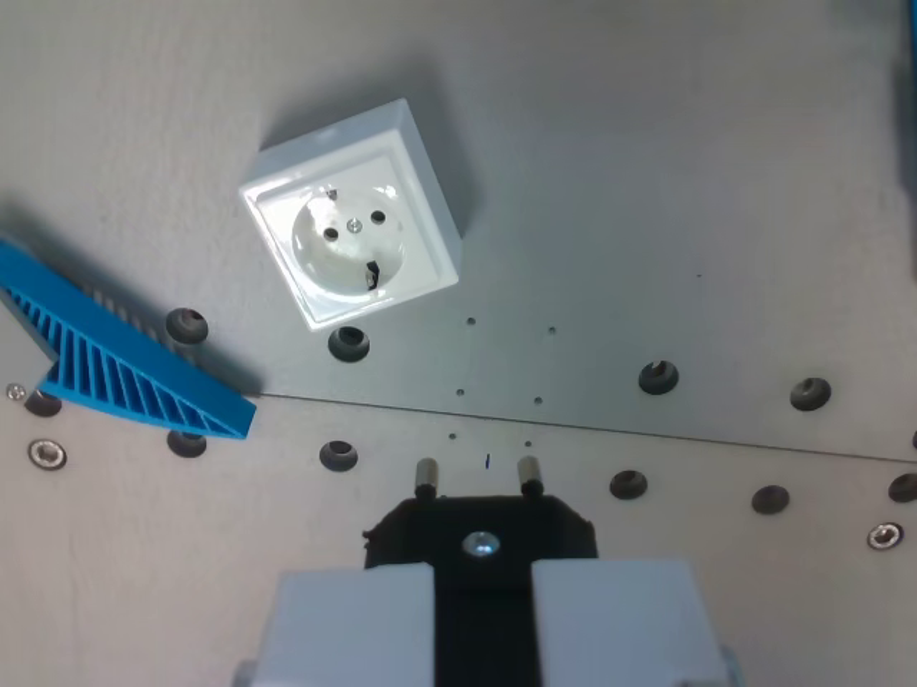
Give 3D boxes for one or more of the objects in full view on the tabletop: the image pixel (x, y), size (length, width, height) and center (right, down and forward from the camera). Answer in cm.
- white power socket: [353, 213]; [6.0, 5.9, 4.9]; [-3.6, -4.9, 32.7] cm

